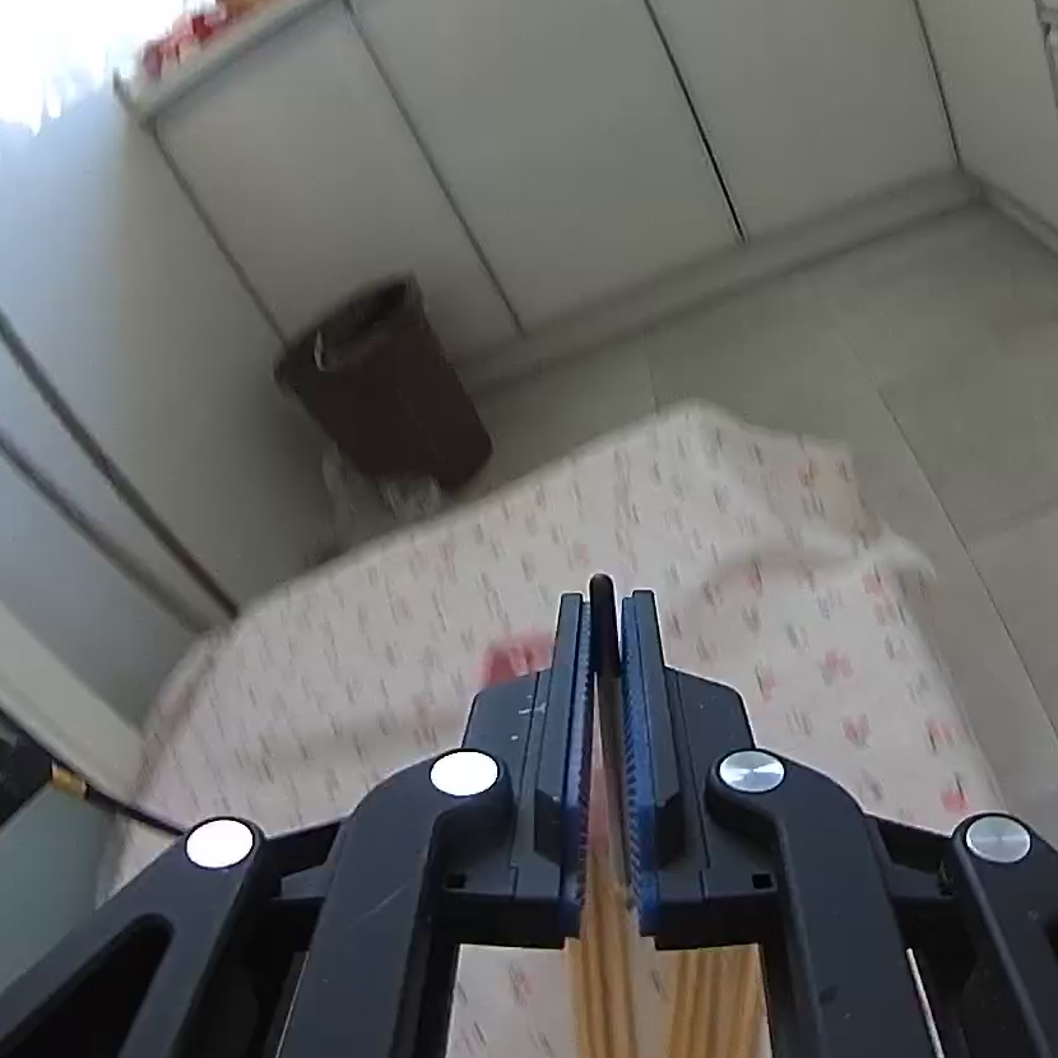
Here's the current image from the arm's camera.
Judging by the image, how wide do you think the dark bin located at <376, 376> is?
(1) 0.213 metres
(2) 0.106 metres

1

